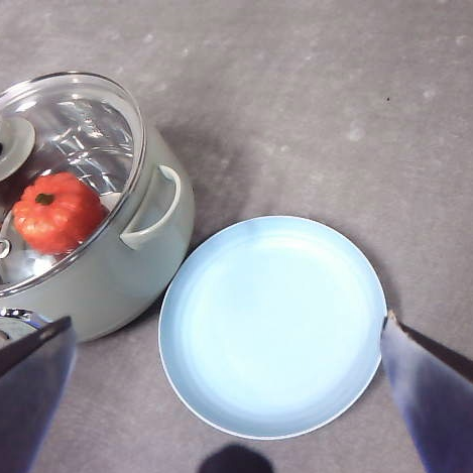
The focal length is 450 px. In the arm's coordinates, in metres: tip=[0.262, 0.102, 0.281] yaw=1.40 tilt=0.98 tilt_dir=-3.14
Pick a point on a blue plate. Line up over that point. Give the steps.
Blue plate: at (273, 313)
Spot straight below the gripper: (312, 462)
Offset right in the image ≈ -0.022 m
Offset up in the image ≈ 0.121 m
Image right, in the arm's axes = (cos(yaw), sin(yaw)) = (cos(1.40), sin(1.40)) = (0.170, 0.985)
Image up, in the arm's axes = (-sin(yaw), cos(yaw)) = (-0.985, 0.170)
Move = offset right · image right + offset up · image up = -0.022 · (0.170, 0.985) + 0.121 · (-0.985, 0.170) = (-0.123, -0.001) m
Goal = tip + move = (0.262, 0.102) + (-0.123, -0.001) = (0.139, 0.101) m
Distance to move = √((-0.123)² + (-0.001)²) = 0.123 m
Already lined up (within 0.02 m)? 0.123 ≥ 0.02, so no
